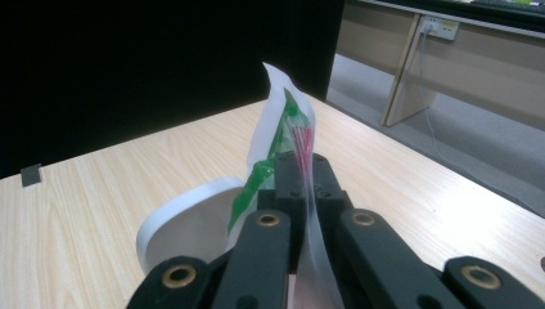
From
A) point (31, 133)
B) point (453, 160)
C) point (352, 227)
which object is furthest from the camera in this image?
point (453, 160)

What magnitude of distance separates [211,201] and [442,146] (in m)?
1.89

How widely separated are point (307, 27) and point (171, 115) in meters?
0.73

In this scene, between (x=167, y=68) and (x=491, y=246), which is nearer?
(x=491, y=246)

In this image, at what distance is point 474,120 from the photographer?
1.96 m

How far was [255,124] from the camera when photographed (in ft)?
1.78

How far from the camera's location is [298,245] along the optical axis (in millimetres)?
79

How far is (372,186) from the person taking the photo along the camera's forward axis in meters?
0.43

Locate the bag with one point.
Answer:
[287, 129]

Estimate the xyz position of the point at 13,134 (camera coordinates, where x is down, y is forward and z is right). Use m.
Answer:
(-0.046, 0.647, -0.603)

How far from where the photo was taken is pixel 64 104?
0.69 m

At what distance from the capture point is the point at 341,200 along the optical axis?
0.08 m

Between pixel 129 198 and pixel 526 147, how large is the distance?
2227 mm

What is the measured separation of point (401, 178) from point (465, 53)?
1.29 metres

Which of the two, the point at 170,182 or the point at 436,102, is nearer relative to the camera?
the point at 170,182

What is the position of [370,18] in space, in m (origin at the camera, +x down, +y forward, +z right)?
(-0.794, 1.629, 0.577)

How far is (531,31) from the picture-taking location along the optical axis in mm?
1049

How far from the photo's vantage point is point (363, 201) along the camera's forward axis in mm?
398
